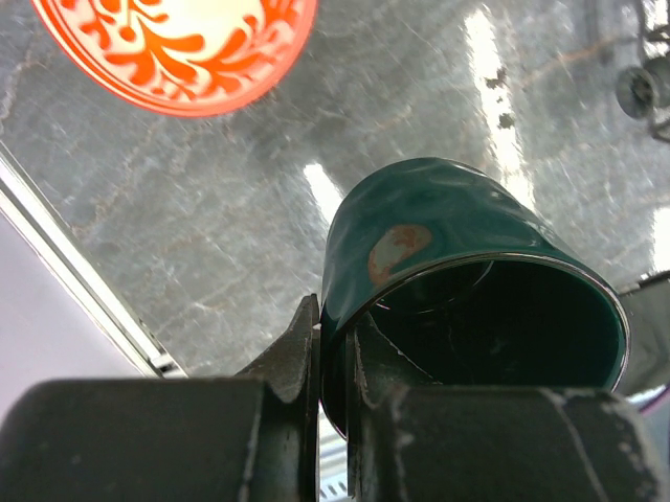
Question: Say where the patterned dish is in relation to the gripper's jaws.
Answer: The patterned dish is on the grey surface beyond the jaws, toward the top left of the view.

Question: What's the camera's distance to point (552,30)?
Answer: About 23.2 cm.

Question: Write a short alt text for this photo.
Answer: A gripper holds a dark green cup by its rim above a grey surface with an orange-and-white patterned dish nearby.

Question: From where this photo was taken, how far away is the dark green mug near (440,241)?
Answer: About 10.6 cm.

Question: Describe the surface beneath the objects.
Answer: It is a shiny grey, marbled or stone-like surface with speckles and streaks of reflected light.

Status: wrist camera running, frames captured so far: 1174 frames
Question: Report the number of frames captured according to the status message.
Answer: 1174 frames

